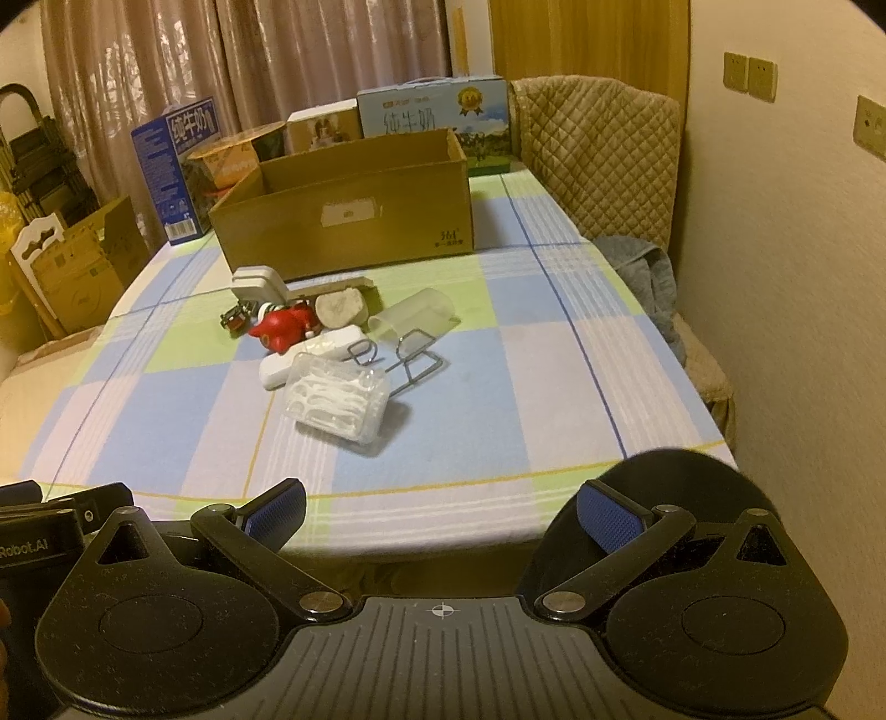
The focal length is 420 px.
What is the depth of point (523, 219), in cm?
58.6
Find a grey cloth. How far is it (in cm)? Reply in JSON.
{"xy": [642, 271], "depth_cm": 84.2}
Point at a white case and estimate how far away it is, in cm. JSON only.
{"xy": [308, 361], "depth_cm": 32.9}
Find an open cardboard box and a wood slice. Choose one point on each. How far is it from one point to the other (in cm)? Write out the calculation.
Open cardboard box: pixel (354, 216), depth ~ 47.0 cm
Wood slice: pixel (340, 308), depth ~ 41.1 cm
Offset in the image plane ~ 12.7 cm
Depth offset = 47.0 - 41.1 = 5.9 cm
Straight-line distance = sqrt(offset in the image plane**2 + depth offset**2) = sqrt(12.7**2 + 5.9**2) = 14.0 cm
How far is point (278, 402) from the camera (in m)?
0.367
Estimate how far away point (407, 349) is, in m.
0.390
